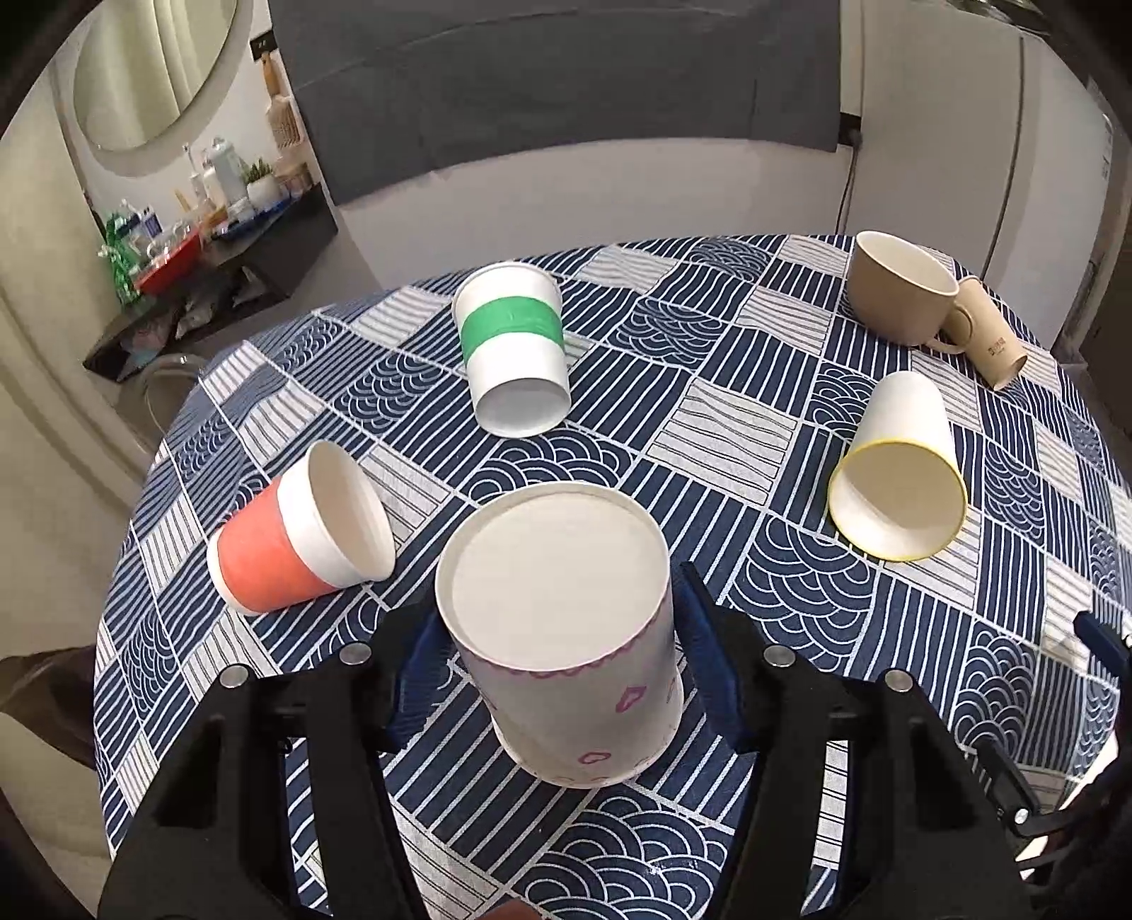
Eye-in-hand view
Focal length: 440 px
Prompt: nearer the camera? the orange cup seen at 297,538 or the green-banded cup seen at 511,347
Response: orange cup

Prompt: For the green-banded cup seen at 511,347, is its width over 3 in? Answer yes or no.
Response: No.

